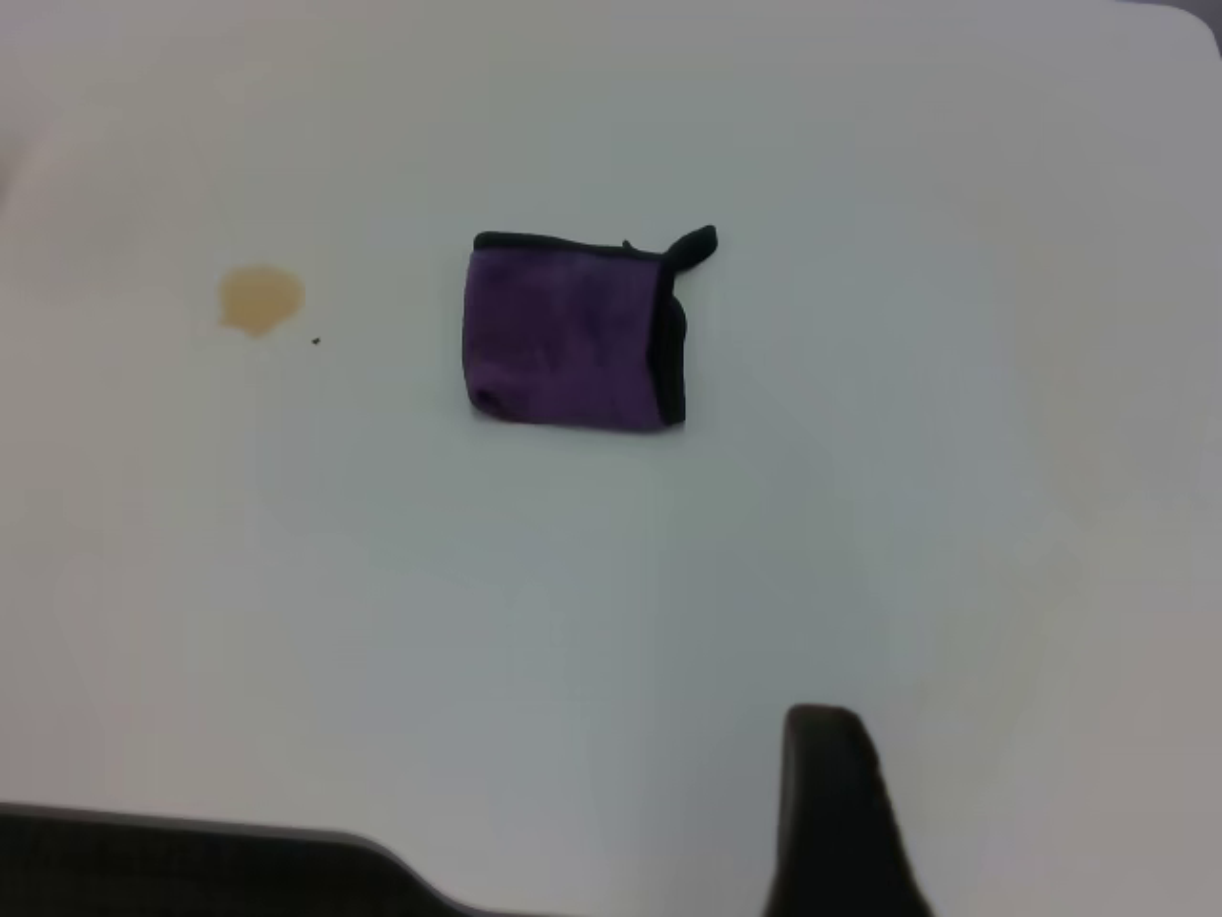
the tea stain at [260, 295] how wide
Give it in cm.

4 centimeters

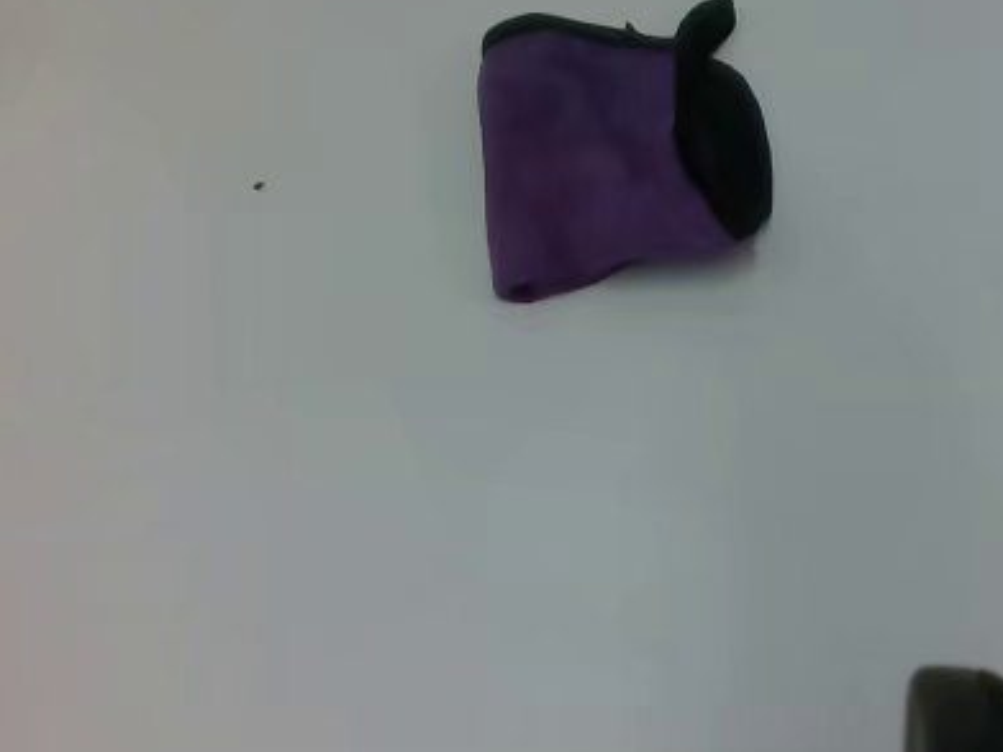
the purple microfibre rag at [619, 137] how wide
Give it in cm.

10 centimeters

